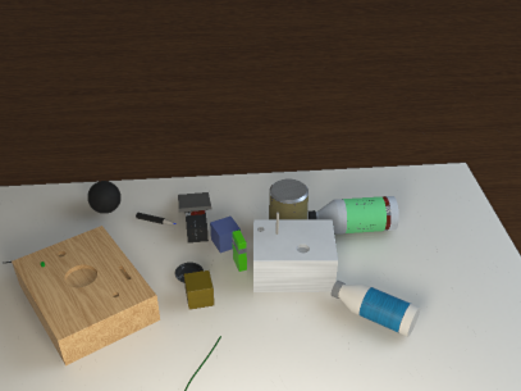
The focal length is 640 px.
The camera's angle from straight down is 52 deg.
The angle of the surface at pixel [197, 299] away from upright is 0 deg.
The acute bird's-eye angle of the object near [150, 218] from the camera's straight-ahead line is 72 deg.
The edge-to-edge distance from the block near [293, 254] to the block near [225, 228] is 2.7 cm.
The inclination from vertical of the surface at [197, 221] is 89 deg.
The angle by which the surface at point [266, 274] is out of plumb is 0 deg.
